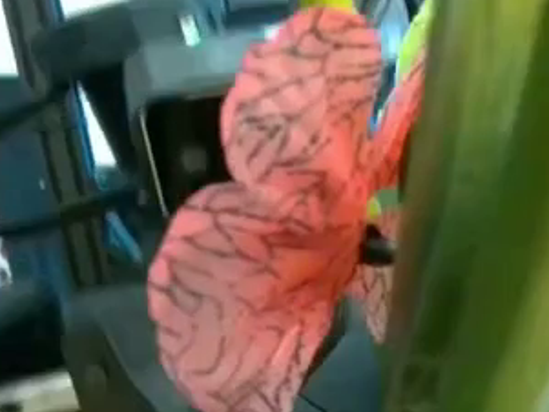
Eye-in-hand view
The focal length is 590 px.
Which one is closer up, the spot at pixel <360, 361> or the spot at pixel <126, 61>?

the spot at pixel <360, 361>

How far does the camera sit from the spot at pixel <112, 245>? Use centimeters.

roughly 52.7 centimeters

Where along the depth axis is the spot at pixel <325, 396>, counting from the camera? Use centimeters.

roughly 7.2 centimeters

